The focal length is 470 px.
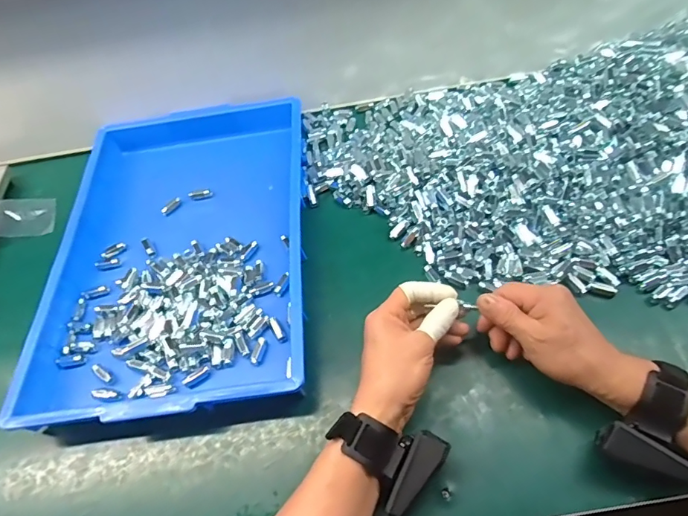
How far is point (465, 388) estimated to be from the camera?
17.88 inches

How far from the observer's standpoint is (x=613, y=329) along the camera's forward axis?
1.535ft

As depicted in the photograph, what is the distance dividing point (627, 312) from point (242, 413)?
1.334 feet

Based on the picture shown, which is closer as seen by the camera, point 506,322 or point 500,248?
point 506,322

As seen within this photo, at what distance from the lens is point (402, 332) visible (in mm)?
421

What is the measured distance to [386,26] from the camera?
0.685m

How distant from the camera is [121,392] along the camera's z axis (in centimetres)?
50.3

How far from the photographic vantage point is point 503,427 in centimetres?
42.8

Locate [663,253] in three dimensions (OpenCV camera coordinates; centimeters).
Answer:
(34.4, -0.5, 48.4)

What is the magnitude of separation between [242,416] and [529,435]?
277 millimetres

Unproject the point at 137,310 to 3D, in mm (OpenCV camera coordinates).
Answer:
(-230, 59, 548)

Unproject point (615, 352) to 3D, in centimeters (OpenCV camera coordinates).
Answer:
(23.4, 8.2, 39.0)

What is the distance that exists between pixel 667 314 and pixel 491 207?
21.0cm

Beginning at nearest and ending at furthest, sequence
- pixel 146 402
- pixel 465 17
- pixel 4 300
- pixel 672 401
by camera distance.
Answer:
pixel 672 401 < pixel 146 402 < pixel 4 300 < pixel 465 17

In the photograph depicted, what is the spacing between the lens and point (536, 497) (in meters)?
0.395

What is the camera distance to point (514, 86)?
0.674m

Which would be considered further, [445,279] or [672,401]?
[445,279]

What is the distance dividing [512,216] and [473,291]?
9.7 cm

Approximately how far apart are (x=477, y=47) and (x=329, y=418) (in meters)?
0.575

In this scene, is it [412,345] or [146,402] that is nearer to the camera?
[412,345]

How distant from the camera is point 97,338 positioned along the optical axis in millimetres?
546

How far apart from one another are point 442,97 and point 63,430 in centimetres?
61.0

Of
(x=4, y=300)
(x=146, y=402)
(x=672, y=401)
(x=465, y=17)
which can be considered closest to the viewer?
(x=672, y=401)
